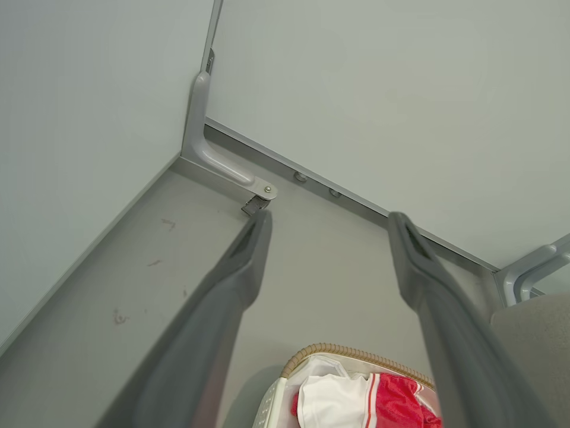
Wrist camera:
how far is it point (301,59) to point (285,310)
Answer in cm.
approx. 47.0 cm
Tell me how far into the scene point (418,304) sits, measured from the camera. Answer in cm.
approx. 7.7 cm
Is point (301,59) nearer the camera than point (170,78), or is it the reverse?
point (170,78)
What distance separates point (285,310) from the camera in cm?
approx. 55.8 cm
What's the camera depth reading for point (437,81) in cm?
approx. 48.2 cm
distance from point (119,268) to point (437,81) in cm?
approx. 63.4 cm
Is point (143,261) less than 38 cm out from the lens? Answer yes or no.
no
